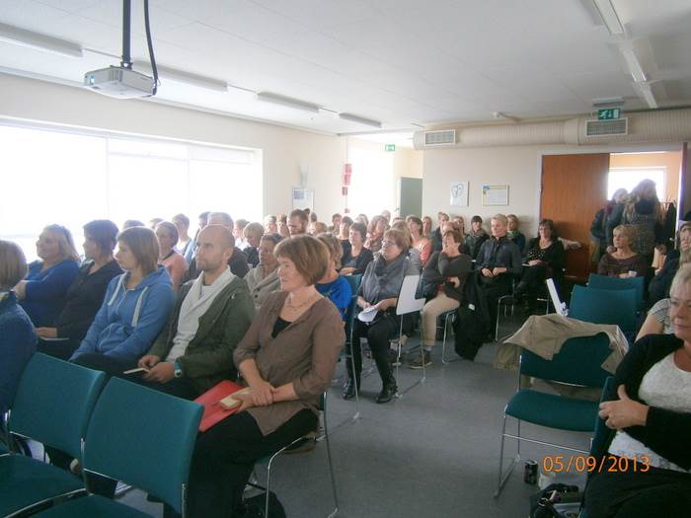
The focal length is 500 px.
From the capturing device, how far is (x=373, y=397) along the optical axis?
3971 mm

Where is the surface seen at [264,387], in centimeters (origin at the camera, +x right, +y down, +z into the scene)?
(-35, 56, 219)

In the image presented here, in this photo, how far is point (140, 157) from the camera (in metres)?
7.51

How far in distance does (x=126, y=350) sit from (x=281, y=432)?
106 centimetres

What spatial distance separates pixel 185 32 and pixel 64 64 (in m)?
2.00

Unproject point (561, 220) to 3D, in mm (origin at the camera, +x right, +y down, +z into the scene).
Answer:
(3578, -639, 8359)

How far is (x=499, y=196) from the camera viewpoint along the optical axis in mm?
8812

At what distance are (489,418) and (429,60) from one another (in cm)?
344

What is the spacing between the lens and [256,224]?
17.9ft

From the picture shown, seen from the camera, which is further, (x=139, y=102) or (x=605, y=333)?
(x=139, y=102)

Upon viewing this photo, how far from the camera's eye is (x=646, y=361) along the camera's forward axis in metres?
1.91

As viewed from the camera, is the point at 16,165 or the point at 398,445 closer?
the point at 398,445

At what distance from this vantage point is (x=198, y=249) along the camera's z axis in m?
2.68

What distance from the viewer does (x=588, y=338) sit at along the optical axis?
2.65 m

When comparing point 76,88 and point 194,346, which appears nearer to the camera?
point 194,346

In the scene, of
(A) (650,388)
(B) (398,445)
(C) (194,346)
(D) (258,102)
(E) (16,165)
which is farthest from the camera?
(D) (258,102)

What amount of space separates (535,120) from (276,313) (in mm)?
7255

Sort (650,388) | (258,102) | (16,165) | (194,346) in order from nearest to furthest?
(650,388) < (194,346) < (16,165) < (258,102)

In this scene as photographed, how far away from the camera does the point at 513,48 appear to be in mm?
4629

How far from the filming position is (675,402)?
1.81 metres

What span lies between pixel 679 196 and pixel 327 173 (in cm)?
626

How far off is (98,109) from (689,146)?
8256 millimetres

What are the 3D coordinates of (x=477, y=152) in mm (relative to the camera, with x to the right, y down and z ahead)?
(2352, -1903, 8992)
